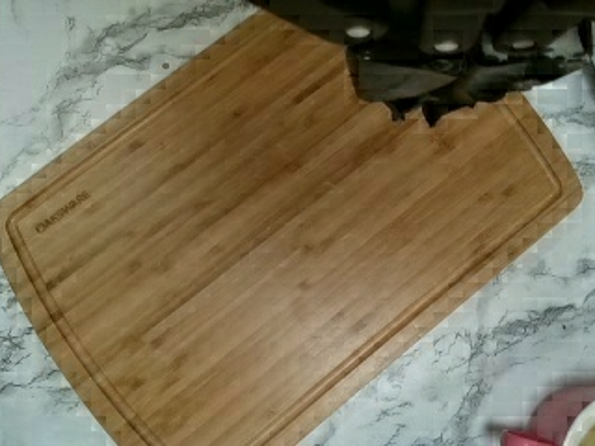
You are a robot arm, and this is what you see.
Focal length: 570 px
**Question:** distance from camera to the bamboo cutting board at 285,242? Tell me briefly.
**Answer:** 45.3 cm, roughly.

**Question:** what is distance between the bamboo cutting board at 285,242 and point 88,257
Tell me briefly.
**Answer:** 15.5 cm or so.

**Question:** What's the 3D distance point 250,376 to point 317,316? Tell me briefly.
**Answer:** ~6.8 cm

**Question:** What depth does the camera see point 231,41 at? Tell me briefly.
**Answer:** It's roughly 48.5 cm from the lens.

**Question:** How far off is point 30,287 from point 506,298? Tell me briefly.
**Answer:** It's about 37.7 cm.

